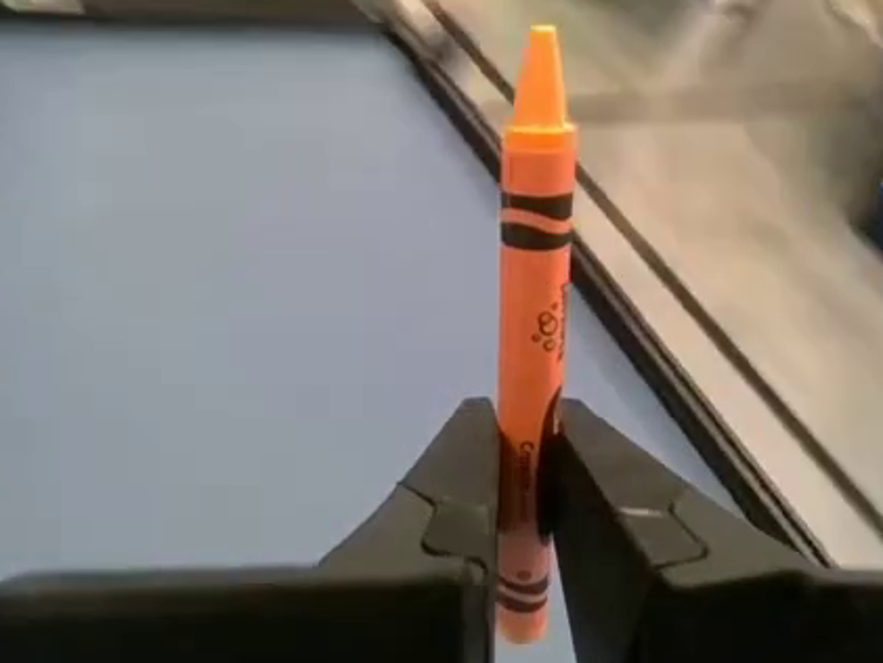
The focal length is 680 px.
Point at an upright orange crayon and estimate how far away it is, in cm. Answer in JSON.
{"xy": [531, 263], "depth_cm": 8.8}
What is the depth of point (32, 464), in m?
0.311
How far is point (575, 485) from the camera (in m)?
0.084
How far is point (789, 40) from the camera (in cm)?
351.8
